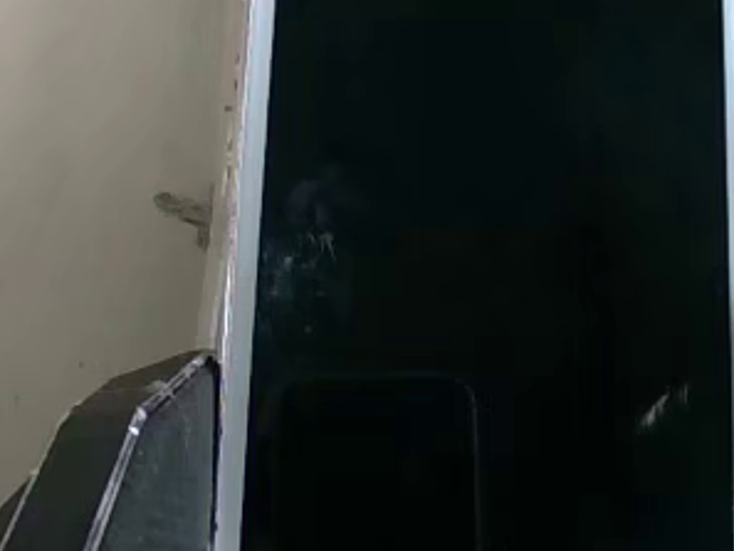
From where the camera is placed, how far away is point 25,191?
0.11 m

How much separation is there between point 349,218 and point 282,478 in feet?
0.09

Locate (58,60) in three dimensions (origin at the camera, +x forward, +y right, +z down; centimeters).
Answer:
(11.2, -3.5, -2.4)

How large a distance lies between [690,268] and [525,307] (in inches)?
0.71

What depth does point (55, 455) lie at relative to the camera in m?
0.07

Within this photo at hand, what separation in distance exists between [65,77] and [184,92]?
13 mm

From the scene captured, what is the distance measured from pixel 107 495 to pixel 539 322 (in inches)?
1.91

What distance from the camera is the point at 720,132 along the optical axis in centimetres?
10.5

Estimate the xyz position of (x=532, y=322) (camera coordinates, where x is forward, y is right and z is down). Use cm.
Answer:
(9.9, 1.7, 0.5)

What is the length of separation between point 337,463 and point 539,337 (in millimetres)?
24

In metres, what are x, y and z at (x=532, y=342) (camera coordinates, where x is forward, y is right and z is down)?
(0.099, 0.017, 0.007)

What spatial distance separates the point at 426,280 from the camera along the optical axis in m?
0.10

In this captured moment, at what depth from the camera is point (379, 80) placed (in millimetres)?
106

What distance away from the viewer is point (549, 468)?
96mm

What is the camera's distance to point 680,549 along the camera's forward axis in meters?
0.09

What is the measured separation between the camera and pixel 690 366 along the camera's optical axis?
0.10m

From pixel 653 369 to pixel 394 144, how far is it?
36mm

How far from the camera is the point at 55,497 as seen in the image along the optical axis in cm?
6.9
